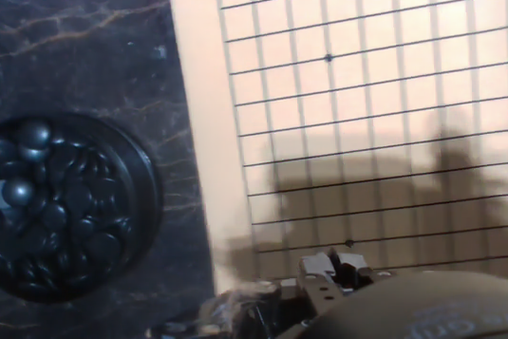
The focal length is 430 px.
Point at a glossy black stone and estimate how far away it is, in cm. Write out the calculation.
Position in the image: (35, 130)
Edge pixels: (18, 134), (50, 134)
Apparent size = 50 - 18 = 32 px
True size ≈ 2.1 cm
Depth = focal length * true size / apparent size = 430 * 2.1 / 32 = 28.2 cm
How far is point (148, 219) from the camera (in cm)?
30.8
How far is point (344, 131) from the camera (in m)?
0.309
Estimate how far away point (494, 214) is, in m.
0.308
